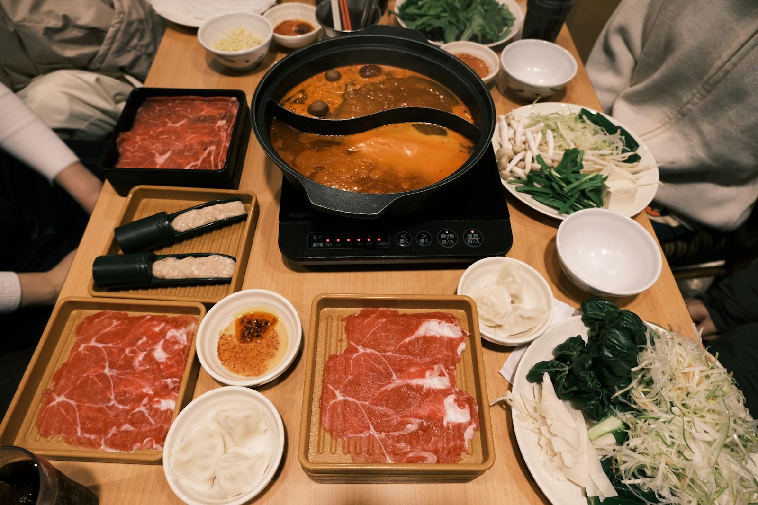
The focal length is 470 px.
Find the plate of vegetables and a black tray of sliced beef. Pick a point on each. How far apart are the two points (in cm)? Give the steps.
Plate of vegetables: at (574, 160), depth ≈ 53.8 cm
Black tray of sliced beef: at (179, 139), depth ≈ 56.4 cm
Gap in the image plane ≈ 46.3 cm
Depth gap = 56.4 - 53.8 = 2.6 cm
Straight-line distance = √(gap in the image plane² + depth gap²) = √(46.3² + 2.6²) = 46.4 cm
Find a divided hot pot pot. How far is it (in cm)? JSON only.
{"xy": [374, 53], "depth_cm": 53.2}
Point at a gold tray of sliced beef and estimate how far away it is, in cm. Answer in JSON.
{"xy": [395, 390], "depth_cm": 40.9}
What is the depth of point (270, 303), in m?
0.453
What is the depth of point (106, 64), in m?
0.698
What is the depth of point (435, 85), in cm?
53.1
